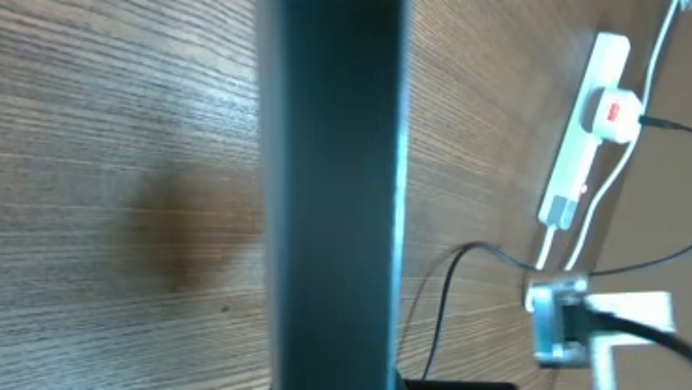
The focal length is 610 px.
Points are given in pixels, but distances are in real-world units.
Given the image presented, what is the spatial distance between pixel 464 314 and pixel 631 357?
0.561 meters

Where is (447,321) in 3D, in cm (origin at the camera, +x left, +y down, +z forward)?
(-8.3, 10.3, 50.0)

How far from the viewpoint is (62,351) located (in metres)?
0.208

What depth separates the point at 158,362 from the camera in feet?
0.811

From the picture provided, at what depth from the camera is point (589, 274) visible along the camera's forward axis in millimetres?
954

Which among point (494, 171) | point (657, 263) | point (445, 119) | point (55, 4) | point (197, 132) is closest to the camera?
point (55, 4)

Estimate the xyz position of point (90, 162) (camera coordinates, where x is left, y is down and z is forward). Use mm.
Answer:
(82, -11, 195)

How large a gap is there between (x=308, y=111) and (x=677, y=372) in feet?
3.395

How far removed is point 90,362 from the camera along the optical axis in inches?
8.63

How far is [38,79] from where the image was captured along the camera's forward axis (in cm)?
17.3

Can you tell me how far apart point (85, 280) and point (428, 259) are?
0.270 m

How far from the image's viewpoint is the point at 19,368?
0.197 meters

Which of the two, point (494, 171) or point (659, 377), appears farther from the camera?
point (659, 377)

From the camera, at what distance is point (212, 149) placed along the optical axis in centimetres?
23.6

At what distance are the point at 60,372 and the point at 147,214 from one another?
6.1 centimetres

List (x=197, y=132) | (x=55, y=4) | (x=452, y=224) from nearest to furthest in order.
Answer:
(x=55, y=4), (x=197, y=132), (x=452, y=224)

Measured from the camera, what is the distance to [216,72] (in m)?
0.226

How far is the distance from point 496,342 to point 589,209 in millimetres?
276

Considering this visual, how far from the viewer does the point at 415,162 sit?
37.4 cm

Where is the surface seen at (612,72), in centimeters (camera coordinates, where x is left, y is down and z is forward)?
(-27.2, -12.6, 61.7)

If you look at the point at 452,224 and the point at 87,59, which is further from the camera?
the point at 452,224

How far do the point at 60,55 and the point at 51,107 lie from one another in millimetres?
16

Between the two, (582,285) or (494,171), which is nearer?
(582,285)
